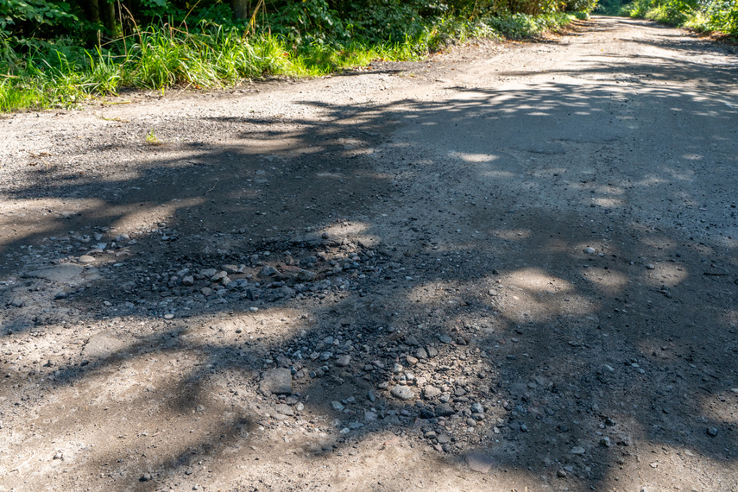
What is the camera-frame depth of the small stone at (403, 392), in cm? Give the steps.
Edges: (390, 390), (414, 394)
Actual span parallel to the image plane ≈ 9.5 cm
Apparent span = √((414 - 390)² + (394 - 390)²) = 24 px
Focal length ≈ 530 px
Distance = focal length · actual span / apparent span = 530 · 9.5 / 24 = 209.8 cm
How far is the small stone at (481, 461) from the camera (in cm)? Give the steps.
Edges: (465, 454), (493, 464)
Actual span parallel to the image plane ≈ 10.1 cm
Apparent span = √((493 - 465)² + (464 - 454)²) = 30 px
Distance = focal length · actual span / apparent span = 530 · 10.1 / 30 = 178.4 cm
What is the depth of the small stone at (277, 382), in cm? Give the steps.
Edges: (260, 381), (291, 381)
Actual span parallel to the image plane ≈ 12.3 cm
Apparent span = 291 - 260 = 31 px
Distance = focal length · actual span / apparent span = 530 · 12.3 / 31 = 210.3 cm
